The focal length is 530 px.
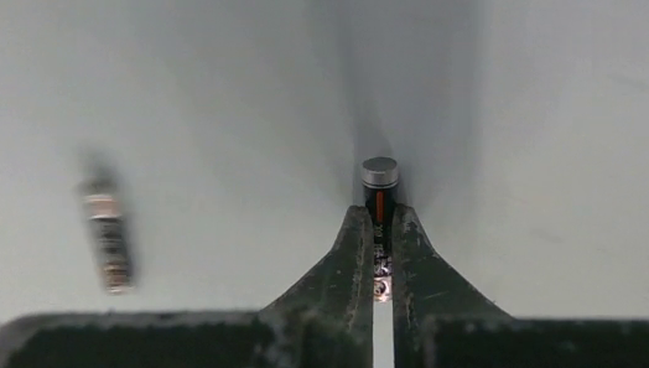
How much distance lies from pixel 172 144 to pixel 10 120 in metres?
0.056

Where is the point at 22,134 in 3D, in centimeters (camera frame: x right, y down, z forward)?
(-9.3, -1.6, 17.7)

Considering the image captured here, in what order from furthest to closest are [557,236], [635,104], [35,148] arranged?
1. [35,148]
2. [557,236]
3. [635,104]

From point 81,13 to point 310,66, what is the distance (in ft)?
0.213

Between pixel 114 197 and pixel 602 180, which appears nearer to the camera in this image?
pixel 602 180

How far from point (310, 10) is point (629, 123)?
81 millimetres

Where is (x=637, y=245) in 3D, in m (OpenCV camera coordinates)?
(0.083, 0.017, 0.132)

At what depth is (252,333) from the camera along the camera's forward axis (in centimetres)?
3.5

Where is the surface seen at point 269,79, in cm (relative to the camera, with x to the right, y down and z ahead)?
(-1.4, -2.7, 14.1)

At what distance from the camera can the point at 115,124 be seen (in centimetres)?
16.4

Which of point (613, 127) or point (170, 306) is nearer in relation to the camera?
point (613, 127)

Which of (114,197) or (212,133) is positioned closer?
(212,133)

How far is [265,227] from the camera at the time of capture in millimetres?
167

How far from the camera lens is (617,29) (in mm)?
108

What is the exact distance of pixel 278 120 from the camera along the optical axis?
0.481 feet

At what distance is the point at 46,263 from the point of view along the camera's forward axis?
0.676 ft

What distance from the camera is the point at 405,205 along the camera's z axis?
147 mm

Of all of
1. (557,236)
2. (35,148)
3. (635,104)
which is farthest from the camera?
(35,148)

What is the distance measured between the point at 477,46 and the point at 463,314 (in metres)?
0.068

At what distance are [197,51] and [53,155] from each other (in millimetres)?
67

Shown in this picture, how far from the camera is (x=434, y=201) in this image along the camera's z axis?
14.4 centimetres

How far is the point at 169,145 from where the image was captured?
0.533 feet
